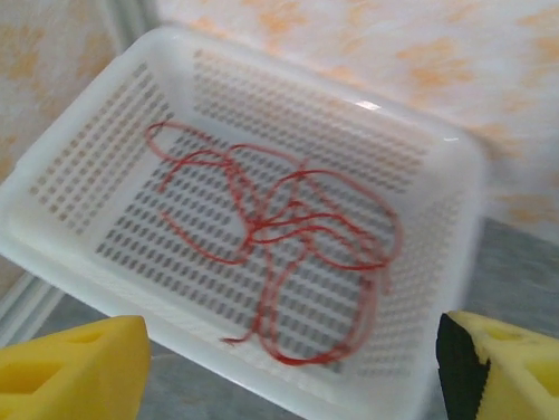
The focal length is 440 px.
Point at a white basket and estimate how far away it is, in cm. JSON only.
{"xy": [73, 216], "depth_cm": 40.0}
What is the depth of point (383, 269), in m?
0.418
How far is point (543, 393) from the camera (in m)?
0.060
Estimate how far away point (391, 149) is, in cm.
42.2
